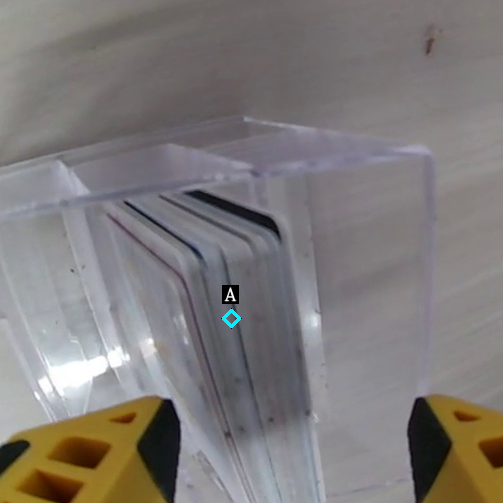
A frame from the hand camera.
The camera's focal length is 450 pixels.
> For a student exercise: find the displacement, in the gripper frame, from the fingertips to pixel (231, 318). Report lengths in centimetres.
Left 1.5cm, up 3.2cm, forward 0.1cm.
